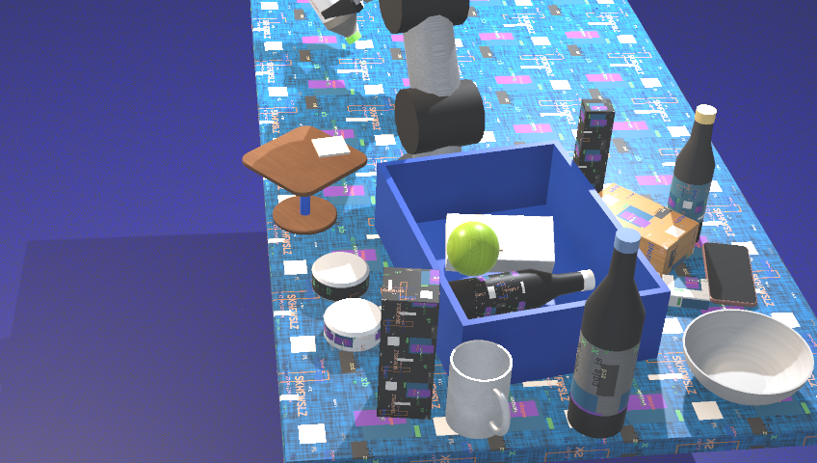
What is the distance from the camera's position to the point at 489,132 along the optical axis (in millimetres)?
2321

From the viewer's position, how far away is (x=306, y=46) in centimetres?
255.0

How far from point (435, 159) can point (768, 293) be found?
0.544 meters

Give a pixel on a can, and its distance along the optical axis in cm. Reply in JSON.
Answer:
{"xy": [353, 324], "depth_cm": 181.9}

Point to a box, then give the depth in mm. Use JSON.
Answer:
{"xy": [688, 291], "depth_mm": 1938}

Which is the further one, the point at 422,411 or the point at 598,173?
the point at 598,173

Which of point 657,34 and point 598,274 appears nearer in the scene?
point 598,274

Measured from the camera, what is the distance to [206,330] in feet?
9.293

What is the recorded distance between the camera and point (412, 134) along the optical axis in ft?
6.755

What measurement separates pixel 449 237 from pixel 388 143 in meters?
0.465

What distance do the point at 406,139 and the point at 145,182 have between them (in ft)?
4.459

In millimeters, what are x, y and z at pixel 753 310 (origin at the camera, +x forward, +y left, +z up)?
(1944, -514, -117)

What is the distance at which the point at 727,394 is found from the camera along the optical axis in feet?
5.662

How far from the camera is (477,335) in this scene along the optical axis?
1.712m

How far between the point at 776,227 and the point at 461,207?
143.0cm

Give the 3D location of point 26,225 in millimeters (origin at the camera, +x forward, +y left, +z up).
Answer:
(3113, 910, 15)

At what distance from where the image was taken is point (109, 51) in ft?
12.556

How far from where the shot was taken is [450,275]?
1973 millimetres

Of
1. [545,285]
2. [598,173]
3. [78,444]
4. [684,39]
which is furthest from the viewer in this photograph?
[684,39]
